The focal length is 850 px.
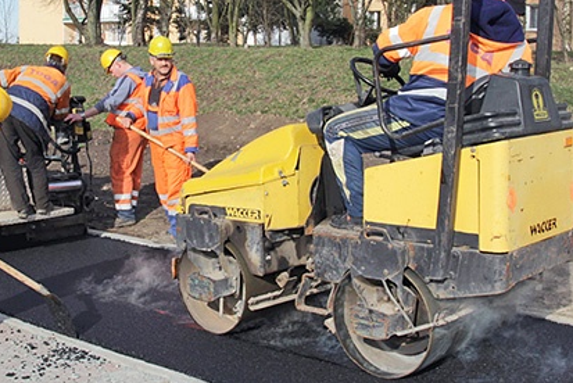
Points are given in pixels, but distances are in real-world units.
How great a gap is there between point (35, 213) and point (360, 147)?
3.86m

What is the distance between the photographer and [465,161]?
12.6 feet

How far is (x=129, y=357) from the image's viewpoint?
4572 mm

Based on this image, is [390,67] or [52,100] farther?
[52,100]

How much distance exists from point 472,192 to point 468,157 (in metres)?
0.15

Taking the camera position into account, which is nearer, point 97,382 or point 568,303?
point 97,382

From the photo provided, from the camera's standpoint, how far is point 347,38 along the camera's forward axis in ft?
108

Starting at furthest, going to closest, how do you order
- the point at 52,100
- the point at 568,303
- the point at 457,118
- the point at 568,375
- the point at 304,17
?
the point at 304,17 > the point at 52,100 > the point at 568,303 > the point at 568,375 > the point at 457,118

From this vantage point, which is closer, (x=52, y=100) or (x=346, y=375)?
(x=346, y=375)

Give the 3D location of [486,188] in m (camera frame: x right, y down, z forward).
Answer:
(0.87, -0.02, 3.80)

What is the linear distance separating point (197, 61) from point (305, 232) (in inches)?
502

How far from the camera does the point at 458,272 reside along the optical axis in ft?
12.9

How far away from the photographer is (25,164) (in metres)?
7.23

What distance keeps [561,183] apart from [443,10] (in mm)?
998

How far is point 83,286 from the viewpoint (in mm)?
6170

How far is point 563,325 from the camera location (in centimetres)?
518

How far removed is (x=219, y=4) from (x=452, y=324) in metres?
24.8

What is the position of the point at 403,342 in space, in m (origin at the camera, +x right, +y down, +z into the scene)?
(0.57, 0.74, 4.37)

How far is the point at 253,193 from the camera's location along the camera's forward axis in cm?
475

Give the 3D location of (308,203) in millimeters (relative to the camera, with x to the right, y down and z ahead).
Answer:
(123, 63, 4893)

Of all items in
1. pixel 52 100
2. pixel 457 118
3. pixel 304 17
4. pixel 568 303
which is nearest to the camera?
pixel 457 118

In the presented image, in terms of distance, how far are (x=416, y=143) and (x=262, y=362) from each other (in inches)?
57.3

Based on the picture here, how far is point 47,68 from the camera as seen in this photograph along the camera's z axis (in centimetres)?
747
